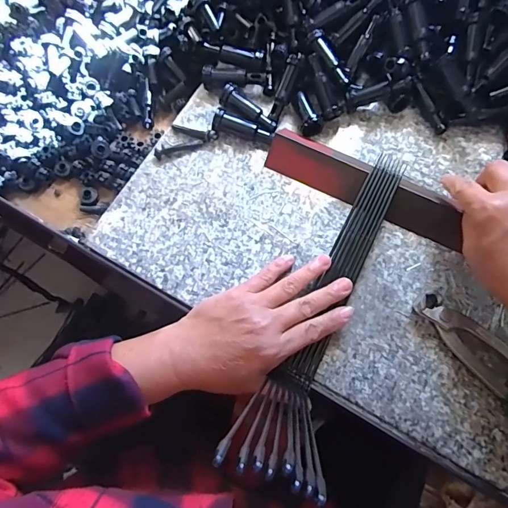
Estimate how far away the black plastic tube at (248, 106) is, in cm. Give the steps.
Endpoints: (222, 91), (277, 127)
Real size ≈ 6.8 cm
Size in pixels = √((277 - 222)² + (127 - 91)²) = 66 px
Focal length ≈ 400 px
Depth = focal length · real size / size in pixels = 400 · 6.8 / 66 = 41.2 cm
